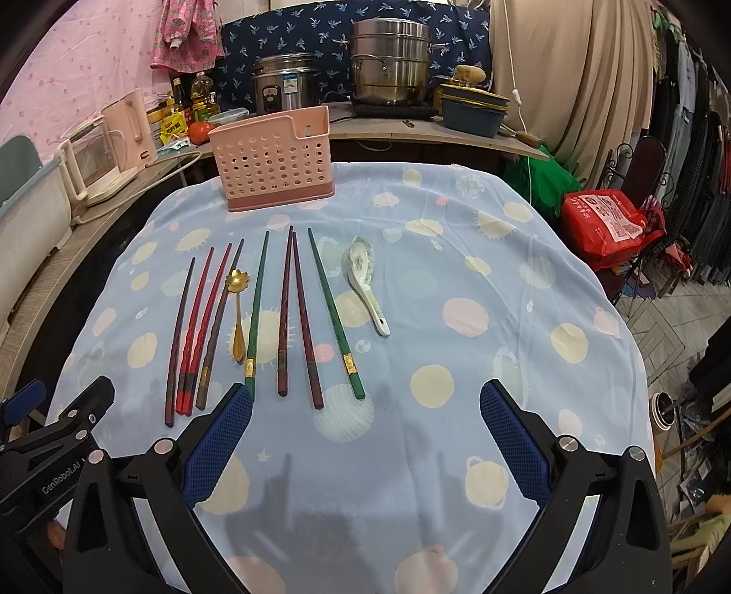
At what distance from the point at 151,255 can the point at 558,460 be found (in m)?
0.510

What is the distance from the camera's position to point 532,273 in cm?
30.0

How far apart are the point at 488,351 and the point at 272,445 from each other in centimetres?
19.6

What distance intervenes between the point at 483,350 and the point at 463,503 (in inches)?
5.19

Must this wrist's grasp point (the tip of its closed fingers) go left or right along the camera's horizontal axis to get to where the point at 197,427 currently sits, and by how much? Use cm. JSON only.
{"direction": "left", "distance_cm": 5.8}

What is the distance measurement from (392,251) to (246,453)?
0.850 feet

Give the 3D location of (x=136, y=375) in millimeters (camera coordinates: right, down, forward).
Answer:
(-239, 71, 215)

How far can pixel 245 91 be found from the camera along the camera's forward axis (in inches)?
37.24

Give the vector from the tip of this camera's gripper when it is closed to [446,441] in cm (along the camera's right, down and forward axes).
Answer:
(5.6, 6.1, 5.5)

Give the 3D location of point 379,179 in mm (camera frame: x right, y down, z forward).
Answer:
(21, -222, 456)

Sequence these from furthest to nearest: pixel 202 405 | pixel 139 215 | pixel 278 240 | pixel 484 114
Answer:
1. pixel 484 114
2. pixel 139 215
3. pixel 278 240
4. pixel 202 405

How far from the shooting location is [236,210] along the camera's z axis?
42.4 centimetres

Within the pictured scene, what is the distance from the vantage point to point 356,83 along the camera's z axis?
726 mm

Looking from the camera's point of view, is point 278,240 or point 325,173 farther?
point 325,173

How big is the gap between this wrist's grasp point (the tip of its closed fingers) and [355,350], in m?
0.112

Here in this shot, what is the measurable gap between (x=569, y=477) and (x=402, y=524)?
0.460ft

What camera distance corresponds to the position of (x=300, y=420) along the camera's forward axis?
0.200 metres

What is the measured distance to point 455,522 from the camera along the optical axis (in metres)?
0.142

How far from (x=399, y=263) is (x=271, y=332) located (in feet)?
0.517

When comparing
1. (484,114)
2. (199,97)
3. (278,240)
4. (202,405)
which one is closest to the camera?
(202,405)

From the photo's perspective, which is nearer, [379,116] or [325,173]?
[325,173]

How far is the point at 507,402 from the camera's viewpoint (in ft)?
0.297

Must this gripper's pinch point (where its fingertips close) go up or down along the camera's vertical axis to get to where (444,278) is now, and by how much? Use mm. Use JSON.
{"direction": "up", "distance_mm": 67}

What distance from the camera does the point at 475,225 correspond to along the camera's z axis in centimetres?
35.8

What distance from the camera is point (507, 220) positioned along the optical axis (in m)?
0.375

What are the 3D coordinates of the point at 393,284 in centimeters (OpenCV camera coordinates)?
(2.7, -2.4, 29.3)

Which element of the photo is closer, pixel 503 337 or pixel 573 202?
pixel 503 337
